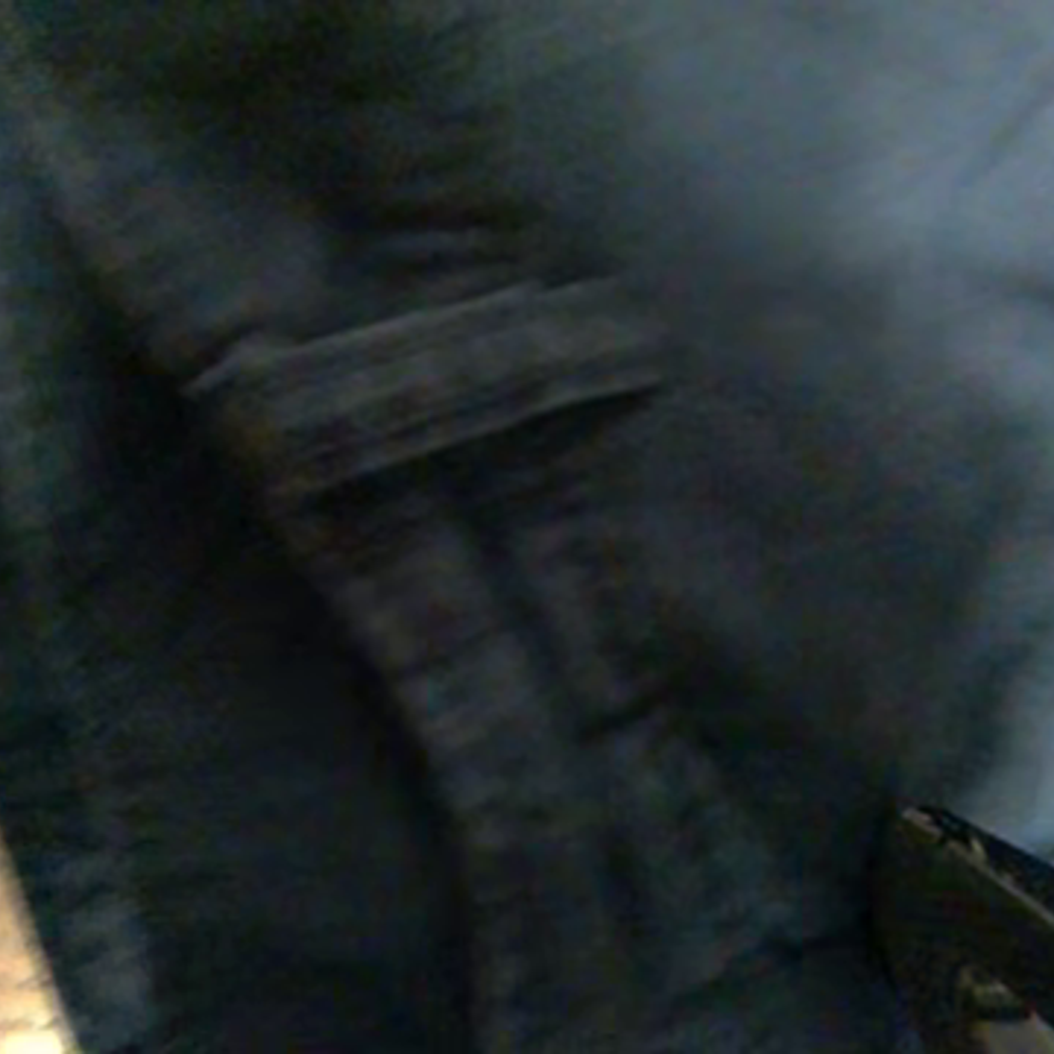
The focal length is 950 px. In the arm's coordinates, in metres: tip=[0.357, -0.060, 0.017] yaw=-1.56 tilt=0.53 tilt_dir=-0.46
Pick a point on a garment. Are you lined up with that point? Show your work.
Garment: at (481, 604)
Spot straight below the gripper: (378, 802)
Error right in the picture ~ 0.013 m
Error up in the picture ~ 0.025 m
Picture right, in the arm's axes = (cos(yaw), sin(yaw)) = (cos(-1.56), sin(-1.56)) = (0.011, -1.000)
Picture up, in the arm's axes = (-sin(yaw), cos(yaw)) = (1.000, 0.011)
Move = error right * picture right + error up * picture up = 0.013 * (0.011, -1.000) + 0.025 * (1.000, 0.011) = (0.025, -0.013) m
New position = tip + move = (0.357, -0.060) + (0.025, -0.013) = (0.382, -0.073) m
Distance to move = sqrt(0.025**2 + (-0.013)**2) = 0.028 m
Lined up (within 0.02 m)? 0.028 >= 0.02, so no
